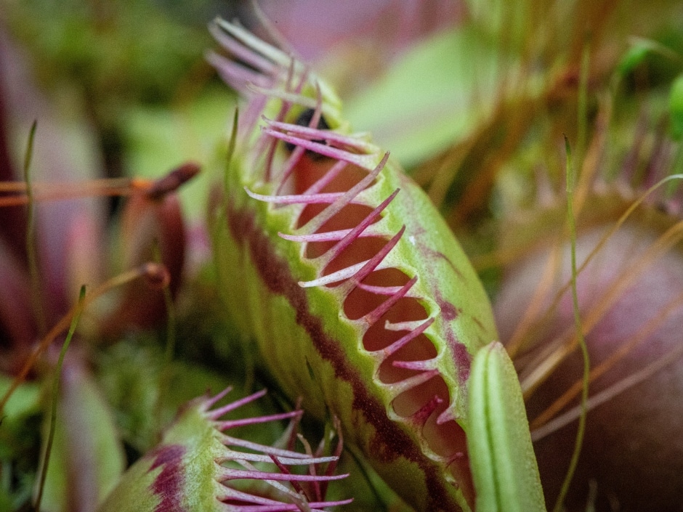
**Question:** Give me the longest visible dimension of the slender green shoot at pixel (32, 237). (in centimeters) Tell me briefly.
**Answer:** At its longest, the slender green shoot at pixel (32, 237) measures roughly 1 cm.

